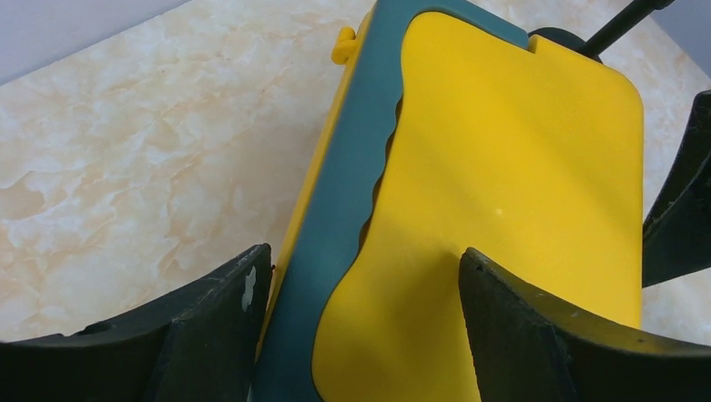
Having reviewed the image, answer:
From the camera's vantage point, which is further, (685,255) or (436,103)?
(685,255)

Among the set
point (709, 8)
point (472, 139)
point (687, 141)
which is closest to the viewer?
point (472, 139)

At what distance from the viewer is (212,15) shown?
0.34 meters

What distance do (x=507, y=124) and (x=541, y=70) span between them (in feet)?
0.12

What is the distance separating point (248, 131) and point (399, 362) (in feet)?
0.76

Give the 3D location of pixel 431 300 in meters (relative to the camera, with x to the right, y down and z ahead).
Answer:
(0.028, 0.036, 0.142)

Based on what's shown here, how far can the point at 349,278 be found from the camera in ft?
0.45

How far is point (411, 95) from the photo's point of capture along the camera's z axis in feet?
0.54

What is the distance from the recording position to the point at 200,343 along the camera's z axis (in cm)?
8.6

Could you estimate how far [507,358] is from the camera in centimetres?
9.7

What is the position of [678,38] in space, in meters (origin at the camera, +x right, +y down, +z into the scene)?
(0.401, -0.202, 0.480)

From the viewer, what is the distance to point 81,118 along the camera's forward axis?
0.933 feet

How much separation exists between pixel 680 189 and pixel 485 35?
0.14m

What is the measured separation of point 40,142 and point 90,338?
280 millimetres

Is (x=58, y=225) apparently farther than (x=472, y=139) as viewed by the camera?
Yes

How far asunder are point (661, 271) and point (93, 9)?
411 mm

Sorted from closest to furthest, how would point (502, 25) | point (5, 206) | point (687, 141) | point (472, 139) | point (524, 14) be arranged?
point (472, 139) → point (502, 25) → point (687, 141) → point (5, 206) → point (524, 14)

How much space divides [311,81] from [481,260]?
0.26 metres

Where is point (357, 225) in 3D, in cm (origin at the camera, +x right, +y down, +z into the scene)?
(0.1, 0.9, 14.5)

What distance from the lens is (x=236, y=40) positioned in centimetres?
33.3

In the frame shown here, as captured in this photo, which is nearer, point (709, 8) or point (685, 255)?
point (685, 255)

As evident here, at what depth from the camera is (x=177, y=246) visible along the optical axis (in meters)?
0.27

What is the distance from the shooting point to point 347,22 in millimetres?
366
